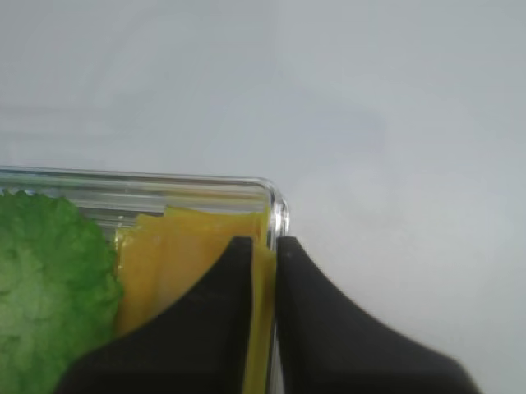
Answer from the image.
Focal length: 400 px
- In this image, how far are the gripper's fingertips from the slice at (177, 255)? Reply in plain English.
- The distance separating the slice at (177, 255) from the fingertips is 7.7 cm.
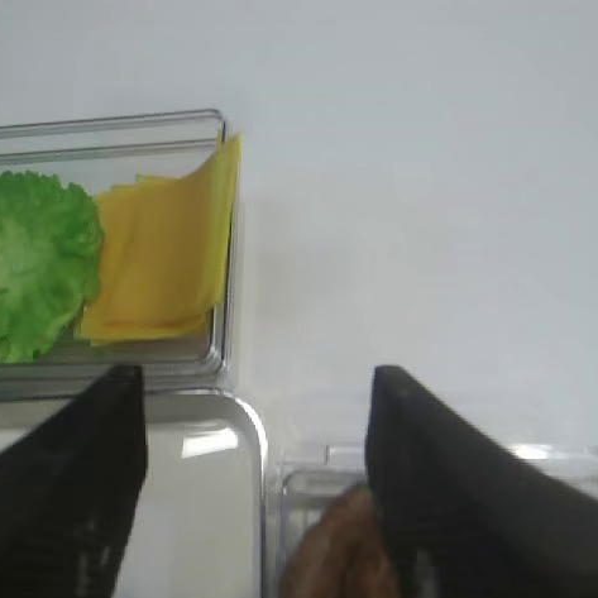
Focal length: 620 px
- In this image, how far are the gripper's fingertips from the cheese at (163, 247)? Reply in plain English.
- The distance separating the cheese at (163, 247) from the fingertips is 20.8 cm.
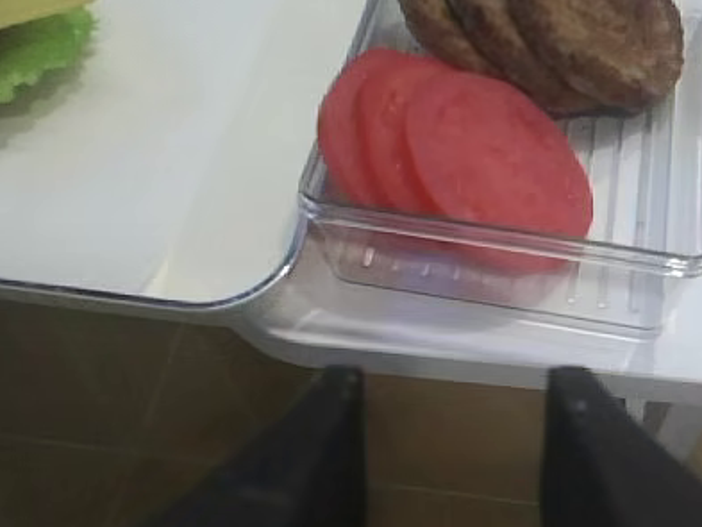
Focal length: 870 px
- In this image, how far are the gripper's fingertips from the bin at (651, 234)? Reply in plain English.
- The distance separating the bin at (651, 234) from the fingertips is 22.4 cm.
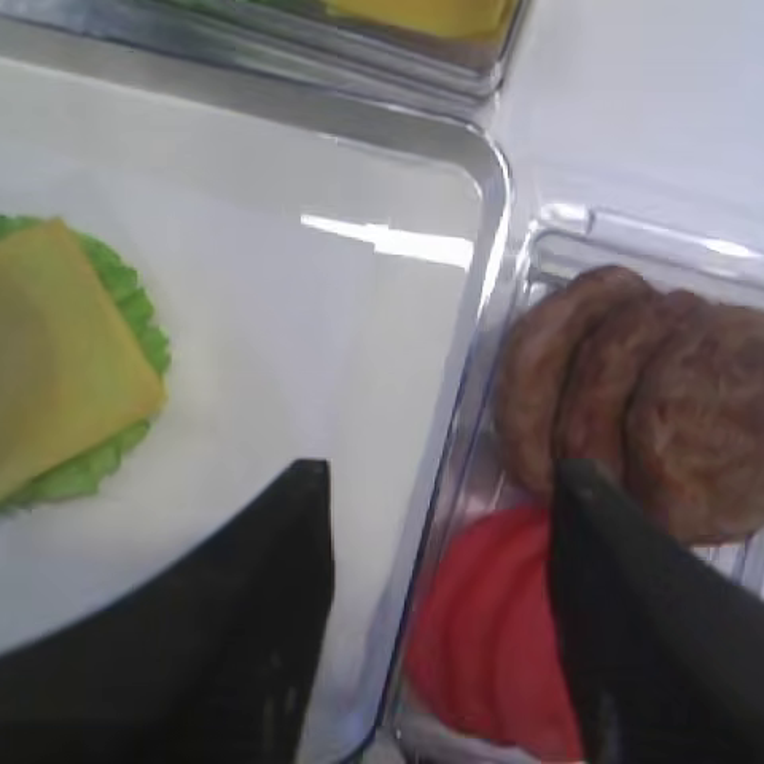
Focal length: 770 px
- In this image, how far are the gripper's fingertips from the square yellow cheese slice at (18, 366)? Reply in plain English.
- The distance separating the square yellow cheese slice at (18, 366) from the fingertips is 21.1 cm.
